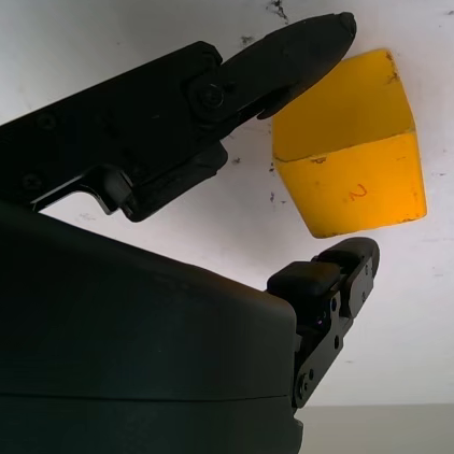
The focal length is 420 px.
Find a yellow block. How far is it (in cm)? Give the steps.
Location: (345, 150)
Endpoints: (274, 160), (414, 131)
Size in pixels = sqrt((414 - 274)^2 + (160 - 131)^2) = 143 px
Actual size: about 4.5 cm
Depth = focal length * actual size / size in pixels = 420 * 4.5 / 143 = 13.2 cm
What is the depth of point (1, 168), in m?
0.07
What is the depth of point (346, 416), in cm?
57.4
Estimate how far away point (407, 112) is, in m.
0.13
